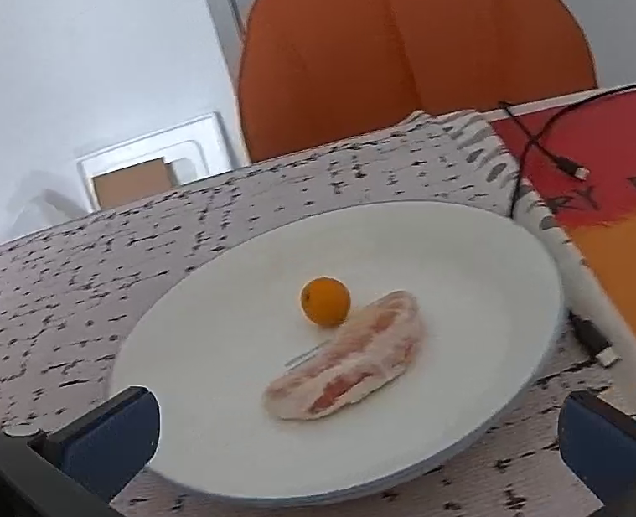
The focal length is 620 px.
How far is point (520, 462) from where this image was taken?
0.215 m

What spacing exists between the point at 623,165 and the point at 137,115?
5.240ft

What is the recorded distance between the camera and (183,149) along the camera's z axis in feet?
5.898

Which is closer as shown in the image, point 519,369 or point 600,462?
point 600,462

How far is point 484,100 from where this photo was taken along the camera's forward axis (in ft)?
2.660

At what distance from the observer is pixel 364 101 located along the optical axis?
2.646ft

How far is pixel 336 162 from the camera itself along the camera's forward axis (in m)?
0.540

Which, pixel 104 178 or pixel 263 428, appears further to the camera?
pixel 104 178

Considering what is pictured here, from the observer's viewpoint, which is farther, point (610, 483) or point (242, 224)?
point (242, 224)

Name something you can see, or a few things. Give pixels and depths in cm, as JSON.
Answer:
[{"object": "white plate", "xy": [514, 270], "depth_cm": 27.3}, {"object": "peeled pinkish citrus segment", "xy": [347, 372], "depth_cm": 25.9}, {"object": "small round orange fruit", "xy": [323, 301], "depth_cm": 31.1}]

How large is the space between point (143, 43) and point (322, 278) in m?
1.576

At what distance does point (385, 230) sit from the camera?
0.341 m

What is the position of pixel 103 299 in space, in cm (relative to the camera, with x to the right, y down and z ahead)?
(-15.2, 2.9, 42.6)

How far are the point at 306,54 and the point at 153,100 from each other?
1.094 meters

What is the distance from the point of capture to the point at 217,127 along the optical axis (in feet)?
5.820

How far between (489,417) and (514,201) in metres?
0.208

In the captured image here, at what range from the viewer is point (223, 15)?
5.384 feet

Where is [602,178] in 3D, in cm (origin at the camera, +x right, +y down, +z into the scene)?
(19.5, -5.5, 39.8)
